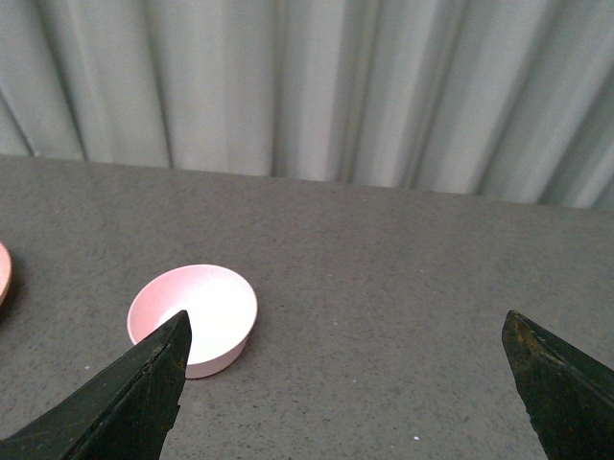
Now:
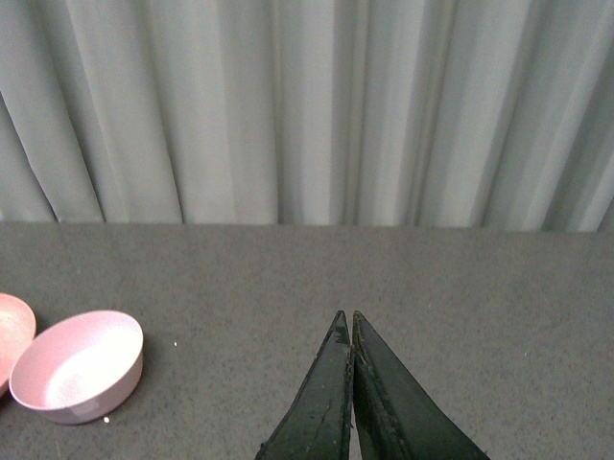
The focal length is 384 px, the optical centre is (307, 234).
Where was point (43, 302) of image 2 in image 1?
[19, 242]
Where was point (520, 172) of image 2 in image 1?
[525, 142]
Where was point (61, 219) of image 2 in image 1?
[38, 154]
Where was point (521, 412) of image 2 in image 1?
[504, 381]
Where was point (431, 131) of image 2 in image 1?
[439, 90]
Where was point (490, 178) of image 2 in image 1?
[494, 146]
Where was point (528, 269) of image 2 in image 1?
[521, 242]
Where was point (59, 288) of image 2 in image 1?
[35, 228]
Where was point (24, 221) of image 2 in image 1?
out of view
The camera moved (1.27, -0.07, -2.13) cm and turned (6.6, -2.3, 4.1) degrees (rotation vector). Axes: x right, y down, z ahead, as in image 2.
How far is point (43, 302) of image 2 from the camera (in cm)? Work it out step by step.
Match in image 1: (19, 242)
Lens distortion: small
With the camera's turn undone = (19, 242) rotated by (-6.6, 2.3, -4.1) degrees = (42, 305)
Parallax in y = 305 - 302 = 3 px, too small to triangulate
Estimated depth ≈ 52.5 cm
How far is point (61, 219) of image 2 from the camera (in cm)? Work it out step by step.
Match in image 1: (38, 154)
Lens distortion: small
With the camera's turn undone = (38, 154) rotated by (-6.6, 2.3, -4.1) degrees = (61, 219)
Parallax in x = 61 - 61 = 0 px, too small to triangulate
Estimated depth ≈ 69.6 cm
